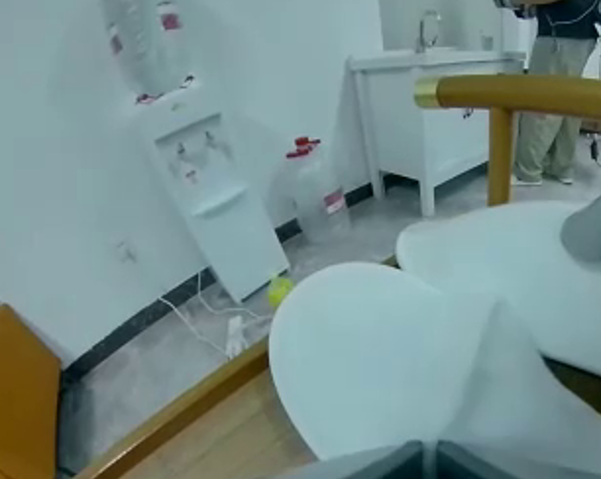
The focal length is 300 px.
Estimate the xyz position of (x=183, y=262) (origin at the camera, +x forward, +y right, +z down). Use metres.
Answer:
(1.493, -0.560, 0.095)

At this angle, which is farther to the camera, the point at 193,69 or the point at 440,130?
the point at 440,130

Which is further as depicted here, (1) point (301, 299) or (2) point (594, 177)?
(2) point (594, 177)

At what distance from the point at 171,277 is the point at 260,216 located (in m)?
0.56

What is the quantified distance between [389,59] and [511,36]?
1.65m

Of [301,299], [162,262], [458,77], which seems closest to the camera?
[301,299]

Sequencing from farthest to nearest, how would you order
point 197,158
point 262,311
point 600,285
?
point 262,311 > point 197,158 > point 600,285

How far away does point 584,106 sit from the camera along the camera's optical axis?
0.402 feet

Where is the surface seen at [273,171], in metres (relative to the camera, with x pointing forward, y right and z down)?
(1.541, -0.135, -0.331)

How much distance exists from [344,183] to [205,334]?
1078 millimetres

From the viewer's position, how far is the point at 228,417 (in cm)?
16.7

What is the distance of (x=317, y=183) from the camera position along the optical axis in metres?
1.43

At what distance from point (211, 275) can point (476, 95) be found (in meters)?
1.52

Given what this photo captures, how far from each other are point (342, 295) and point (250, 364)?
0.251 feet

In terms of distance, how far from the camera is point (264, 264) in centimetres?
136.8

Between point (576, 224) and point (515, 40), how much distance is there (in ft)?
9.36

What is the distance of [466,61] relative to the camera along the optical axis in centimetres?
120.2

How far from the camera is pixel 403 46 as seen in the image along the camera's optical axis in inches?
62.59

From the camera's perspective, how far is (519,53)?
1.31 meters

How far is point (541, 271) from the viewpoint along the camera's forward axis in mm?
114

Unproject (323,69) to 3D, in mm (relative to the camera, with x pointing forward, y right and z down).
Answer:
(1456, 63, -844)

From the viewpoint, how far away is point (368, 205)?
1.78 metres
